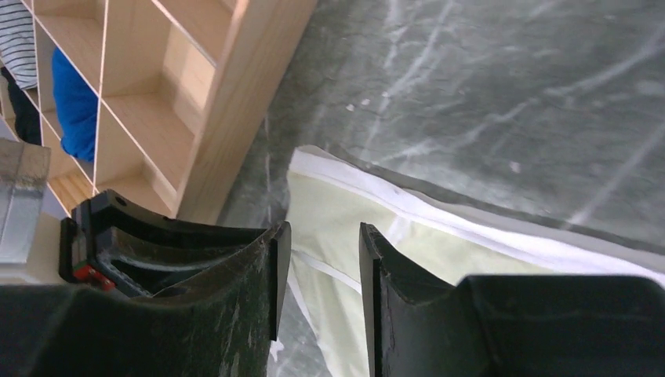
Determine whether the blue cloth at (74, 96) is within 30 inches of the end-effector fingertips. True or false?
true
